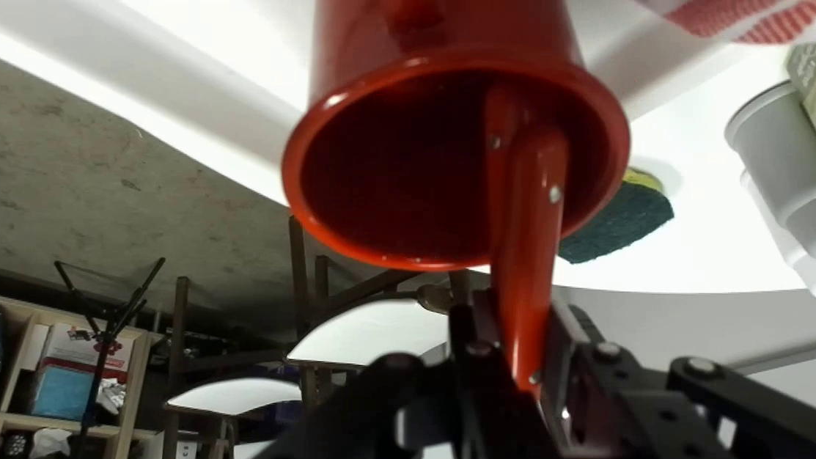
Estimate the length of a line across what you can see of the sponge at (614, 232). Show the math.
Physical size ≈ 5.9 cm
Opposite edges: (587, 262), (661, 181)
Apparent size = √((661 − 587)² + (262 − 181)²) = 110 px
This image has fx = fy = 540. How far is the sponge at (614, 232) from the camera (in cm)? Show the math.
Depth = focal length × physical size ÷ apparent size = 540 × 5.9 ÷ 110 = 29.0 cm
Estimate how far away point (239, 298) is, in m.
2.069
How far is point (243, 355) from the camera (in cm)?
171.7
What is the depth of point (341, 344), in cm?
130.0
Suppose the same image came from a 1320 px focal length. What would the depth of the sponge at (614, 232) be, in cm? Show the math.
Depth = focal length × physical size ÷ apparent size = 1320 × 5.9 ÷ 110 = 70.8 cm
